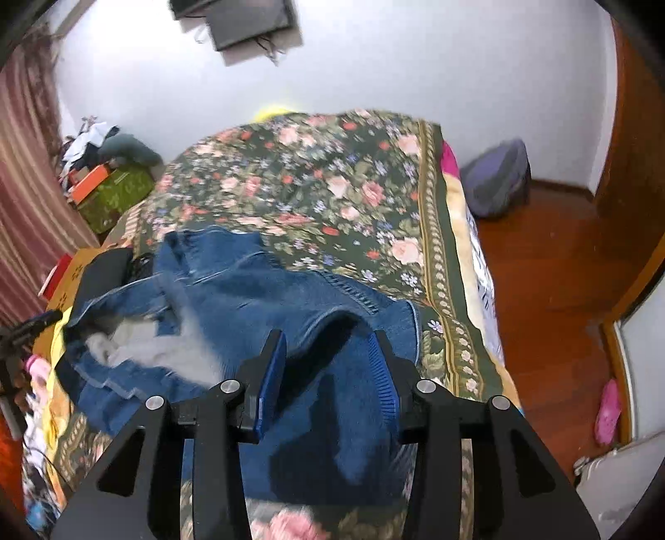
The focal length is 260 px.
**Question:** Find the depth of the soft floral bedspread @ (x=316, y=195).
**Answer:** It's about 0.498m away.

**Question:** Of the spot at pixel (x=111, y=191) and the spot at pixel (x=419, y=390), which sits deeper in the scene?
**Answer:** The spot at pixel (x=111, y=191), I'd say.

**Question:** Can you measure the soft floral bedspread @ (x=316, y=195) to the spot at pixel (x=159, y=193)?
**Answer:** Somewhere around 0.404m.

